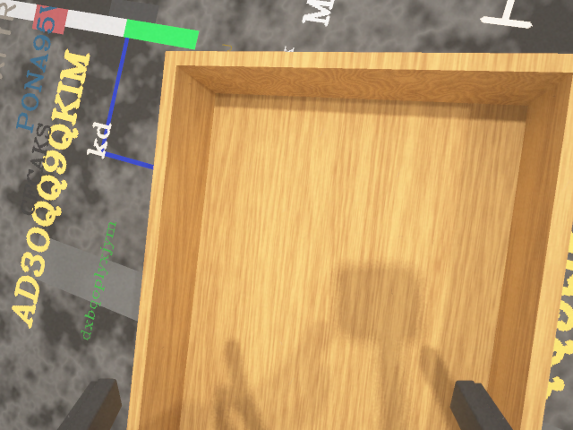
Q: distance between the tray near <353, 239> and the spot at <249, 125>? No need to be exact.
A: approximately 97 mm
Q: From this vantage point, how far off is the spot at <543, 1>? No need to be exact.
A: approximately 189 mm
Q: Quick check: how far is the spot at <199, 152> from the spot at <487, 56>? No need to be exact.
A: approximately 160 mm
